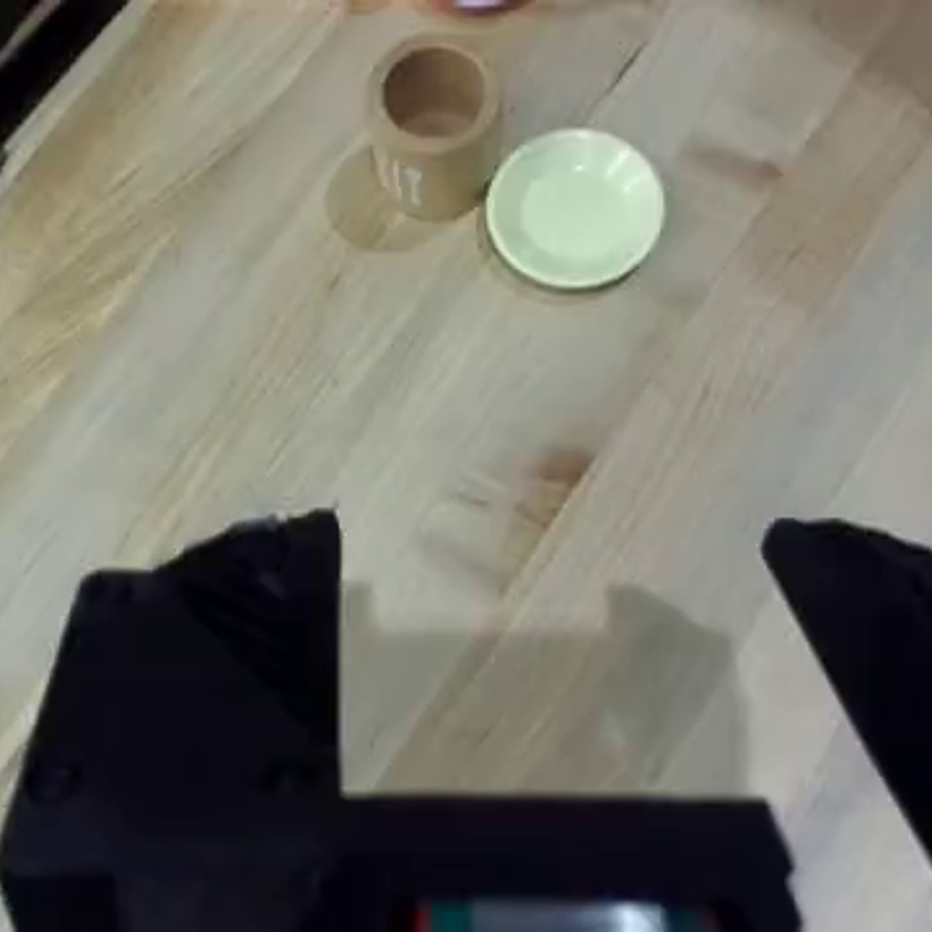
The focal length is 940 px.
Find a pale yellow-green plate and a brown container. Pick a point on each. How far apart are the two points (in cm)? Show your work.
Pale yellow-green plate: at (576, 210), depth ~ 43.5 cm
Brown container: at (433, 104), depth ~ 43.1 cm
Gap across the image ~ 8.1 cm
Depth gap = 43.5 - 43.1 = 0.4 cm
Distance = sqrt(gap across the image**2 + depth gap**2) = sqrt(8.1**2 + 0.4**2) = 8.1 cm
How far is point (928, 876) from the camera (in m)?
0.36
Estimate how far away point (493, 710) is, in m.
0.39
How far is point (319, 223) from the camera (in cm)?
45.5
